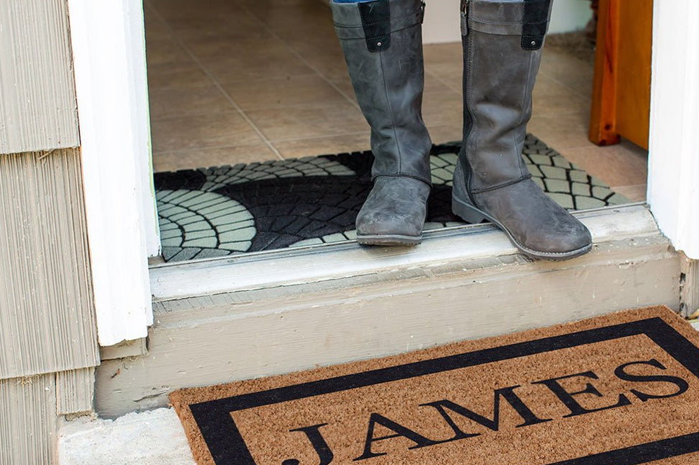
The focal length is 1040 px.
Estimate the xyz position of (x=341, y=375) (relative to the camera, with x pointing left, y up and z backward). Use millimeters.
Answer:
(12, -233, -1694)

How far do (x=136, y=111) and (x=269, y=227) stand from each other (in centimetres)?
40

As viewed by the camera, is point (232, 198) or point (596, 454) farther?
point (232, 198)

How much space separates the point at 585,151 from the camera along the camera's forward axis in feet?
7.49

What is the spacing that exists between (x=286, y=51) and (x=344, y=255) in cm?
151

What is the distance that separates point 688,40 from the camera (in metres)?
1.71

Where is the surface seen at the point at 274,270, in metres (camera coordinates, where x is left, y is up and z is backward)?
(0.12, -0.06, -1.70)

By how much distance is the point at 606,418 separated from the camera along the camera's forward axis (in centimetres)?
155

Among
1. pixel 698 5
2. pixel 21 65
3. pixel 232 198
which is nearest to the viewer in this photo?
pixel 21 65

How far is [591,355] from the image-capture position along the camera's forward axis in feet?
5.62

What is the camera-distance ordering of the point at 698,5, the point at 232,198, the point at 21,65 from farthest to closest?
the point at 232,198 → the point at 698,5 → the point at 21,65

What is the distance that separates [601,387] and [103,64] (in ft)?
2.94

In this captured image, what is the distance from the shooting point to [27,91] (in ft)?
4.72

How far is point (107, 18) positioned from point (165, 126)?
1.08m

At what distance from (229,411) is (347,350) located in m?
0.23

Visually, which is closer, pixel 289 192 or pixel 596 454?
pixel 596 454

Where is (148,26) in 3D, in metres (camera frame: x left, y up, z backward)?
(0.66, 0.67, -3.44)

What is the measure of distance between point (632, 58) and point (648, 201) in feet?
1.61

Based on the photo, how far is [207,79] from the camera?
2.87 m

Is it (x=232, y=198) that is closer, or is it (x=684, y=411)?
(x=684, y=411)

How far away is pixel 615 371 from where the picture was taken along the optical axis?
1.67 meters

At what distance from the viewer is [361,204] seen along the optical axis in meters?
2.00

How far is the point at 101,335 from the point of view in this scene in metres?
1.57
